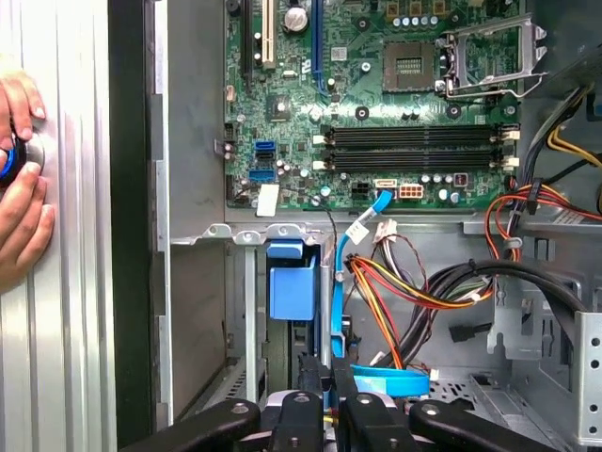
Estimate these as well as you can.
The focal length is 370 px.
nearer to lens (the motherboard @ column 376, row 94 / the spot at column 540, row 435) - the spot at column 540, row 435
farther from viewpoint the spot at column 261, row 264 vs the spot at column 179, row 266 - the spot at column 179, row 266
the spot at column 266, row 424 distance from lens - 0.11 meters
closest between the spot at column 235, row 298 and the spot at column 289, row 363 - the spot at column 289, row 363
straight-line distance the motherboard @ column 376, row 94 to the spot at column 261, row 264 - 0.20 meters
depth reading for the spot at column 180, row 435 - 0.09 meters
point-to-point distance the spot at column 289, row 363–the spot at column 266, row 424 - 0.09 meters
the spot at column 179, row 266 → the spot at column 540, row 435 length - 0.27 meters
